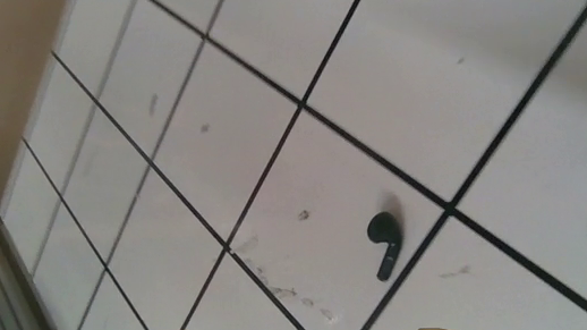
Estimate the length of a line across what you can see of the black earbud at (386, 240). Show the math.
Real size ~ 2.7 cm
Edges: (380, 213), (393, 269)
Size in the image = sqrt((393 - 380)**2 + (269 - 213)**2) = 57 px
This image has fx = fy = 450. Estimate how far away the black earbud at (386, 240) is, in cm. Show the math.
Distance from the camera = focal length * real size / size in the image = 450 * 2.7 / 57 = 21.3 cm
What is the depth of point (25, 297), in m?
0.451
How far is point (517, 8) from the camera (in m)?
0.184
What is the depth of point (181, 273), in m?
0.305
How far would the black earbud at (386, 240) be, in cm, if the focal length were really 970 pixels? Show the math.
Distance from the camera = focal length * real size / size in the image = 970 * 2.7 / 57 = 45.9 cm
